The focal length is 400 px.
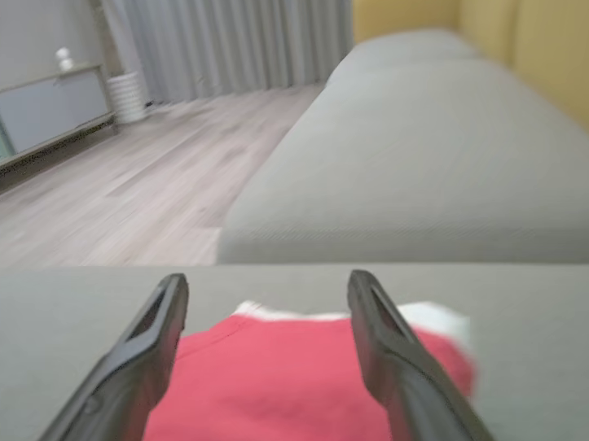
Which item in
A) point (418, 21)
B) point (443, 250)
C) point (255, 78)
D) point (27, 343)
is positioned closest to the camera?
point (27, 343)

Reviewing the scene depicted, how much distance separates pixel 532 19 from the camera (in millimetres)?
1134

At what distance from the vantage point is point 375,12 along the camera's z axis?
8.004 ft

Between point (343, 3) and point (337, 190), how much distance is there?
3.09m

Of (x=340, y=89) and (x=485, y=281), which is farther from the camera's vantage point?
(x=340, y=89)

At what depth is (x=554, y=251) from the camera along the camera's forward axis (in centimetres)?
45.0

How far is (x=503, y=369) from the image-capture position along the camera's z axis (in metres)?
0.23

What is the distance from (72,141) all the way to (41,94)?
2.330 feet

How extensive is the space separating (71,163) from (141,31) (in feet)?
5.78

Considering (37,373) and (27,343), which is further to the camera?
(27,343)

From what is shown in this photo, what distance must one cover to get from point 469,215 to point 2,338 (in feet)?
1.60

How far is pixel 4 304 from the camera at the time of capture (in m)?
0.37

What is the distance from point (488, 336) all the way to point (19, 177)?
8.776ft

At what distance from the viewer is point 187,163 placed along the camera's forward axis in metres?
2.01

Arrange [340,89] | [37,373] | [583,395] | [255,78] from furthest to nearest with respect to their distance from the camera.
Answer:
[255,78]
[340,89]
[37,373]
[583,395]

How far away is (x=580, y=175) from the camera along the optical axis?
51.3 centimetres

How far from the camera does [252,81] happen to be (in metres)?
3.58

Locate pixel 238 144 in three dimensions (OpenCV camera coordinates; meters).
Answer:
(-0.303, -0.403, 2.170)

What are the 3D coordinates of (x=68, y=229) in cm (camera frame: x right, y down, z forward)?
(-86.6, 3.2, 148.0)

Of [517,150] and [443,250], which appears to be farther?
[517,150]

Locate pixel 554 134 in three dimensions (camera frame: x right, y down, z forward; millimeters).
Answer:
(387, -127, 637)

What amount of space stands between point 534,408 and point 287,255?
13.61 inches

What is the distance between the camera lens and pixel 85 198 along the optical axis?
5.779 feet
